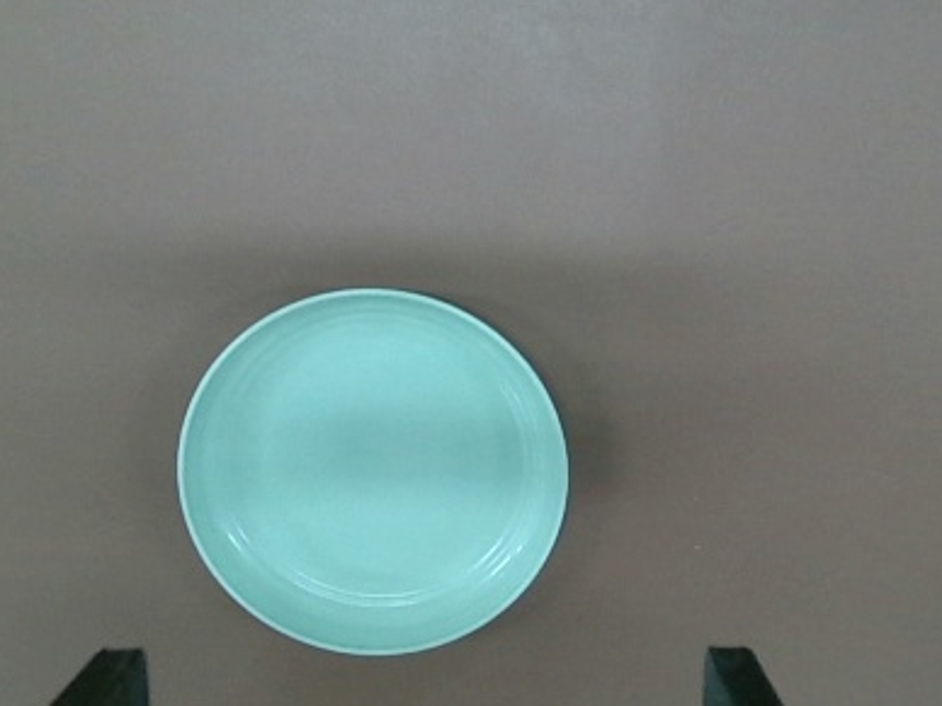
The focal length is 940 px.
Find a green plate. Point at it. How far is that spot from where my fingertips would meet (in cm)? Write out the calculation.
Where the fingertips would meet: pixel (429, 669), depth ≈ 16.4 cm
Green plate: pixel (375, 447), depth ≈ 49.8 cm
Forward = object depth - fingertip depth = 49.8 - 16.4 = 33.4 cm
Right of the fingertips ≈ -4.9 cm
Down from the fingertips ≈ 0.9 cm
Total distance = √(forward² + right² + down²) = √(33.4² + (-4.9)² + 0.9²) = 33.8 cm
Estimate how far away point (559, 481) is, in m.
0.483
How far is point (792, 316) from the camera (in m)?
0.493
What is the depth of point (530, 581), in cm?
49.1
